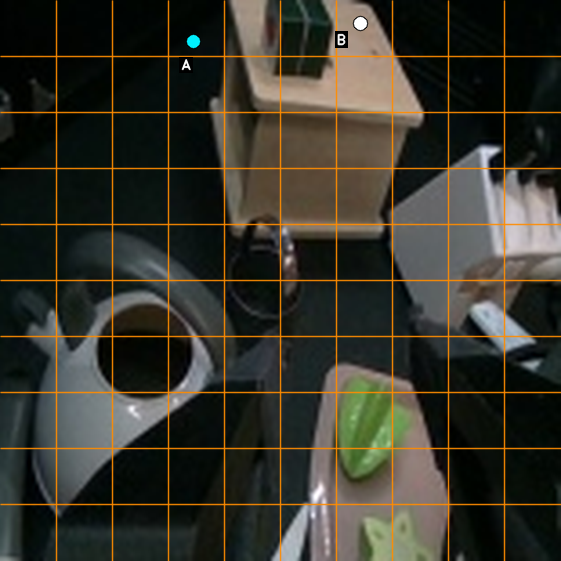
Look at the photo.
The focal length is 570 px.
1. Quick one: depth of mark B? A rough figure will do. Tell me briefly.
It's roughly 545 mm from the lens.
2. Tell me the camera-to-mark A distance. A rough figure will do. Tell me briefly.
I'd estimate 660 mm.
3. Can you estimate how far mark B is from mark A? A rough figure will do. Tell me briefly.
It's about 212 mm.
